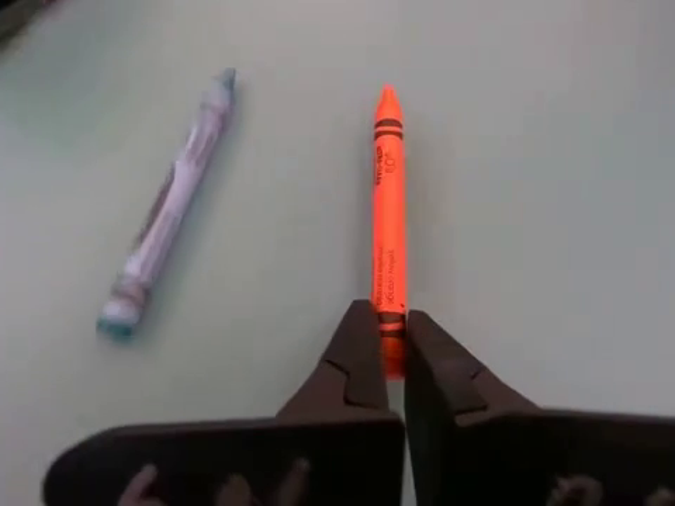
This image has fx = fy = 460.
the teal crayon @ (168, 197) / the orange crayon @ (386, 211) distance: 5.7 cm
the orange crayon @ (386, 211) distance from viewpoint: 11.1 cm
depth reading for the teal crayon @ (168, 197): 11.9 cm
